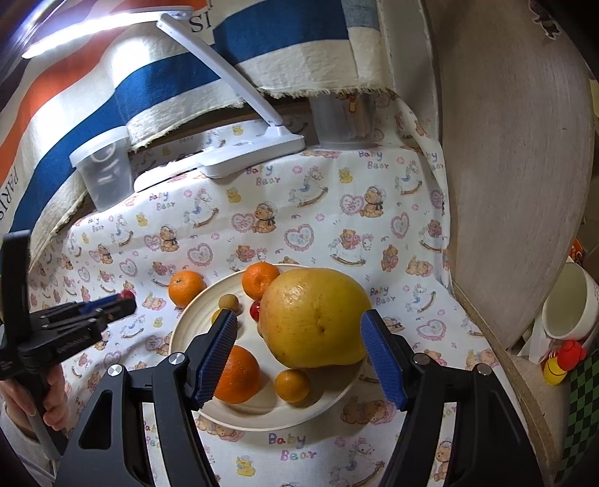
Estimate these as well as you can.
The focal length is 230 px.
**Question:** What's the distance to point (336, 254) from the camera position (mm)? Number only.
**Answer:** 275

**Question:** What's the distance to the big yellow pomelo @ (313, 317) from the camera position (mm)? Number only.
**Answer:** 139

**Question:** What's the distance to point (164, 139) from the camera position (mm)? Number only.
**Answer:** 306

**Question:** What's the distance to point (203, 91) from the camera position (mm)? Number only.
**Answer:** 259

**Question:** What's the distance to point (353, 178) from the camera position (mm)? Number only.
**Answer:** 254

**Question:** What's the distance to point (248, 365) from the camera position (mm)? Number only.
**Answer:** 157

